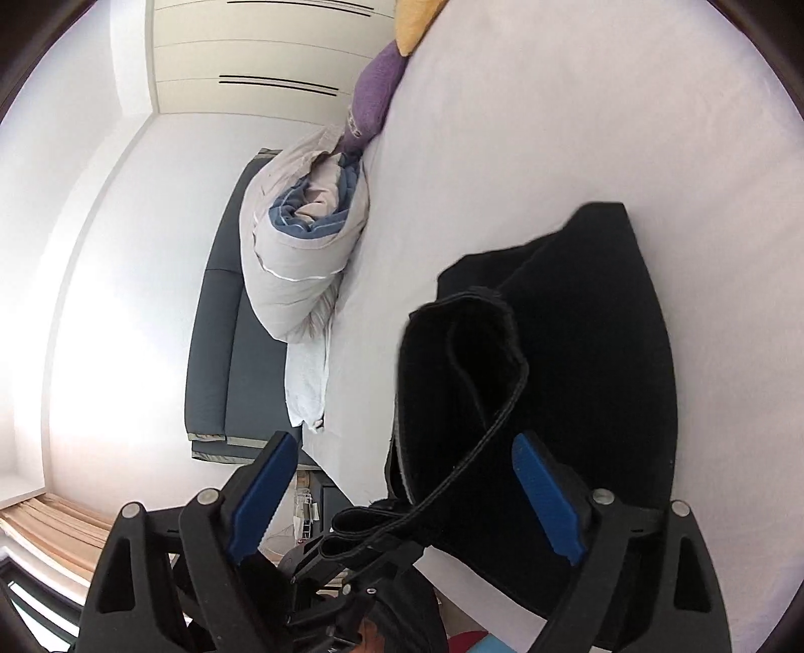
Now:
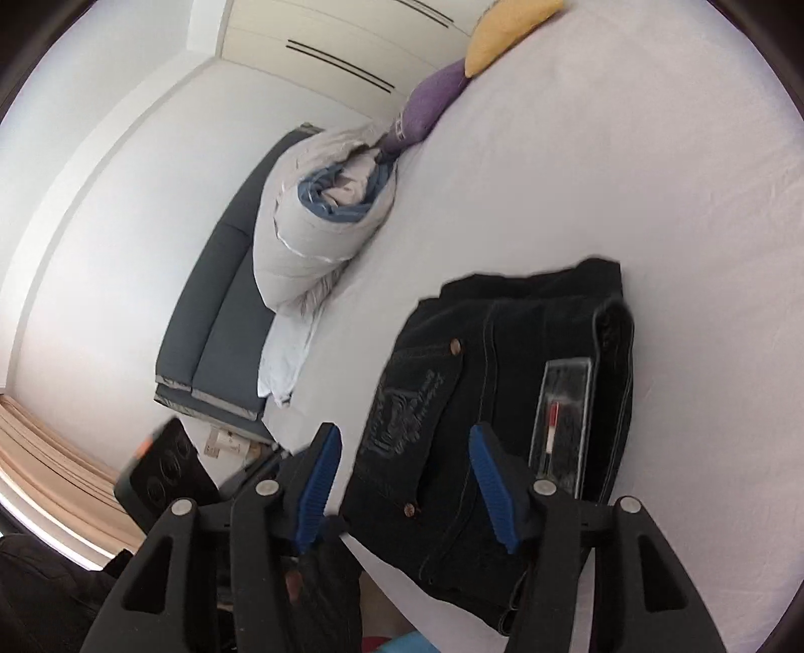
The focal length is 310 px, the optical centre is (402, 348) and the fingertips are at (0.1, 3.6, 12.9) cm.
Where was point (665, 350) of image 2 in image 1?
[702, 295]
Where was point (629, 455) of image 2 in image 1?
[684, 433]
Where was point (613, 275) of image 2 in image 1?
[619, 218]
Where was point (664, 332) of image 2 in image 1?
[696, 273]
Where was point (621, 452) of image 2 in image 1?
[674, 433]
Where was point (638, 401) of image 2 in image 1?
[683, 363]
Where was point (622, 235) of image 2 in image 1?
[618, 171]
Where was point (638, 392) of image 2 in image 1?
[680, 352]
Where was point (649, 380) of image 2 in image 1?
[691, 335]
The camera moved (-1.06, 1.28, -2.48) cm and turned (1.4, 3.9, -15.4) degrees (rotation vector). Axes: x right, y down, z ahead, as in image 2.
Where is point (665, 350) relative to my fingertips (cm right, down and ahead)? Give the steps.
Same point in image 1: (702, 295)
Lens distortion: too large to triangulate
Depth: about 12.0 cm
Right of the camera: about 14.0 cm
Down from the camera: about 0.1 cm
From the fingertips = (right, down, depth) - fingertips = (14.0, 0.1, 12.0) - (0.1, 3.6, 12.9) = (13.9, -3.5, -0.9) cm
Between the fingers? no
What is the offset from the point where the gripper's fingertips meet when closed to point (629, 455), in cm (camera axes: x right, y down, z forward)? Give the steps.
Same point in image 1: (684, 433)
Lens distortion: too large to triangulate
Depth: about 12.1 cm
Right of the camera: about 11.8 cm
Down from the camera: about 5.6 cm
From the fingertips = (right, down, depth) - fingertips = (11.8, 5.6, 12.1) - (0.1, 3.6, 12.9) = (11.7, 2.0, -0.8) cm
Between the fingers? no
